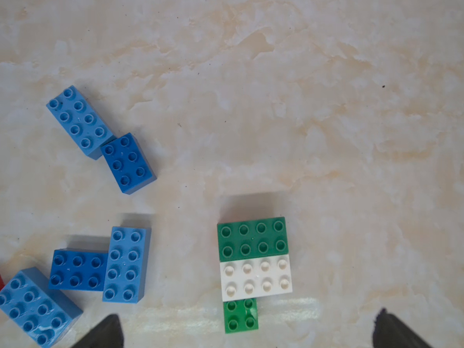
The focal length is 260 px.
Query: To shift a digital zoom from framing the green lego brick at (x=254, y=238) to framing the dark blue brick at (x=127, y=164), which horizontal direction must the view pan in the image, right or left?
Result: left
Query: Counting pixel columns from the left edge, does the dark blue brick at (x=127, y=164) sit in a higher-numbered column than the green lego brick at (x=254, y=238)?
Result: no
